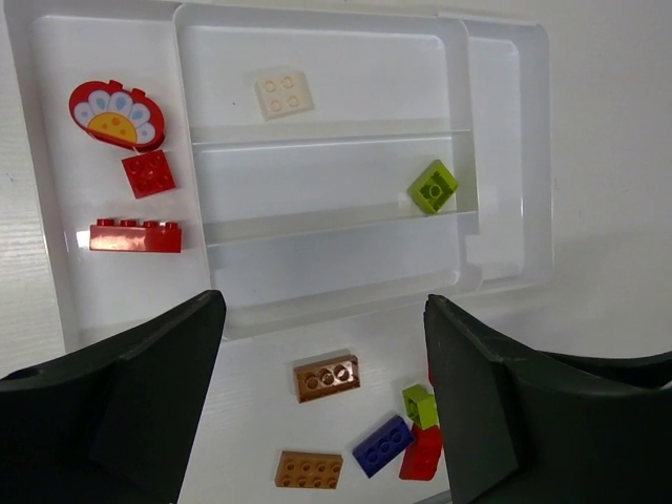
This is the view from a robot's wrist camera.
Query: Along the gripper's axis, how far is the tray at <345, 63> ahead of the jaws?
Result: about 11.8 inches
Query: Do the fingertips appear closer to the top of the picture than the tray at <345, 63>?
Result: no
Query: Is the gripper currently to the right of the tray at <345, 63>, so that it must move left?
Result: no
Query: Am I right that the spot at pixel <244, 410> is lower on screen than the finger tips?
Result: yes
